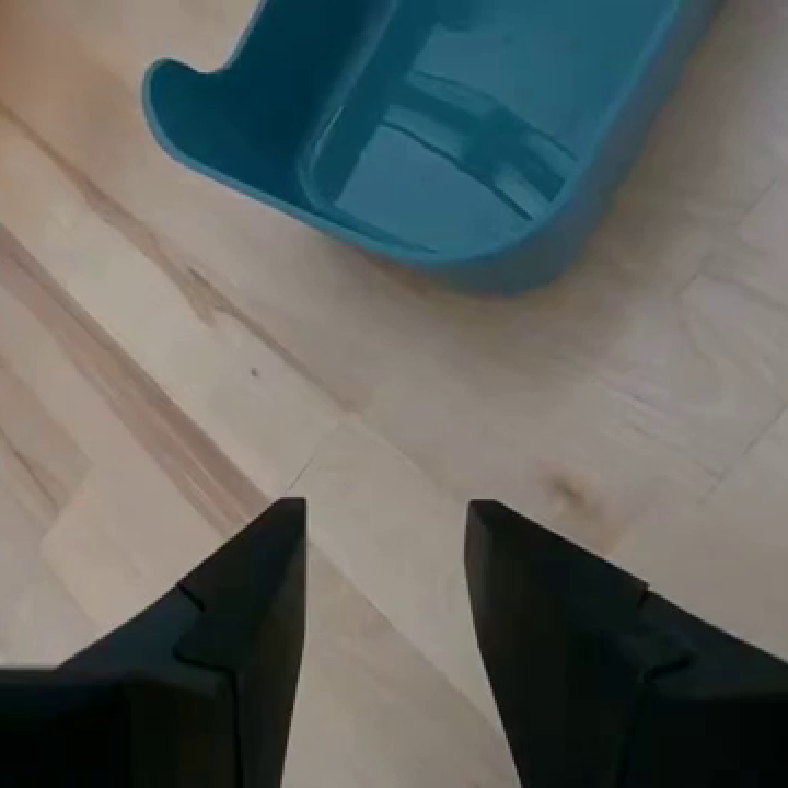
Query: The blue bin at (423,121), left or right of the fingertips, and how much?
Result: Should be 2.7 centimetres to the right.
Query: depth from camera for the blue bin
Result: 26.7 centimetres from the camera.
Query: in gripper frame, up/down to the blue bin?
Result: Around 6.0 centimetres up, I think.
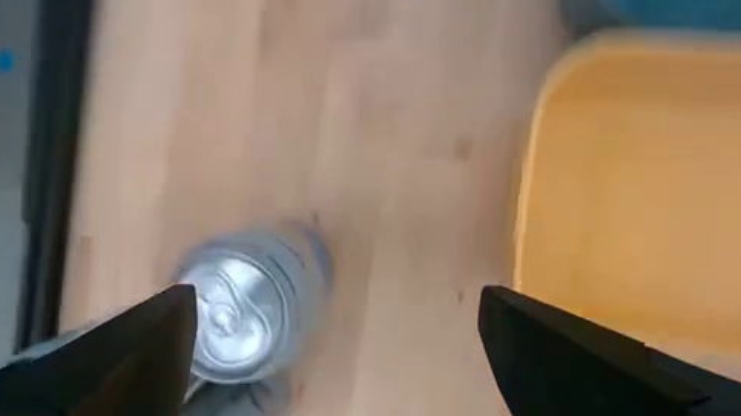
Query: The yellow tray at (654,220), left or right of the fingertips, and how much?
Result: Should be 19.1 centimetres to the right.
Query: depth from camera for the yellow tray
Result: 28.4 centimetres from the camera.
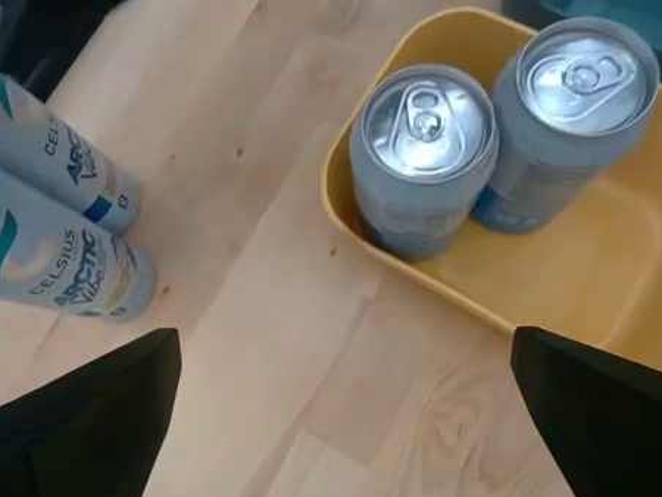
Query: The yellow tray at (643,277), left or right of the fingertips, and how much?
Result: Should be 19.5 centimetres to the right.
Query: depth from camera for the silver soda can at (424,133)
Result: 19.6 centimetres from the camera.
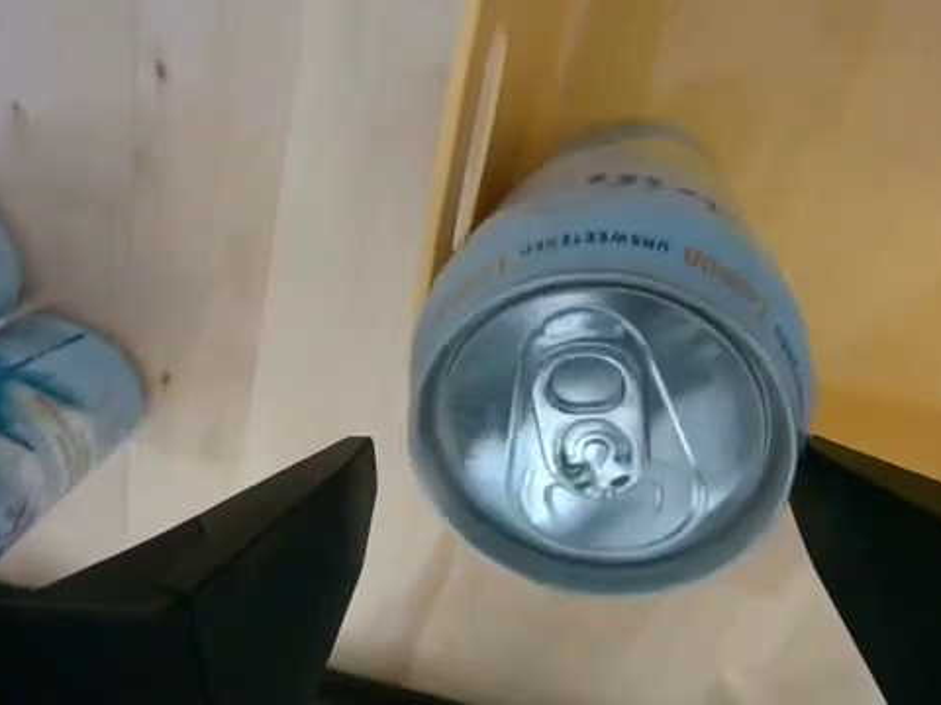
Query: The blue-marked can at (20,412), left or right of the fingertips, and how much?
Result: Should be 16.6 centimetres to the left.
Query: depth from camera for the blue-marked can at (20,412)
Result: 19.1 centimetres from the camera.
